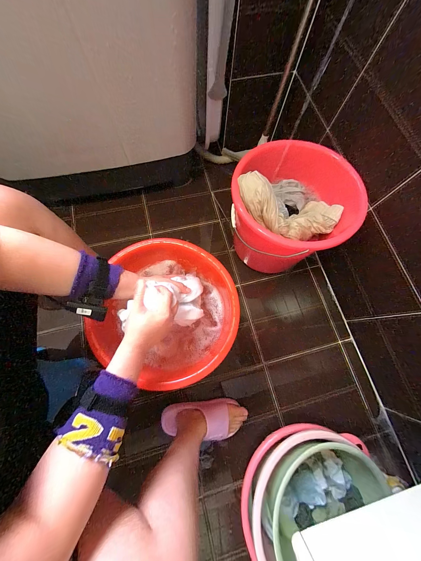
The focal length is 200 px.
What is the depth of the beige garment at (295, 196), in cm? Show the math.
Endpoints: (237, 179), (332, 231)
True span: about 31.2 cm
Span in the image = sqrt((332 - 237)^2 + (231 - 179)^2) = 108 px
Distance = focal length * true span / span in the image = 200 * 31.2 / 108 = 57.8 cm
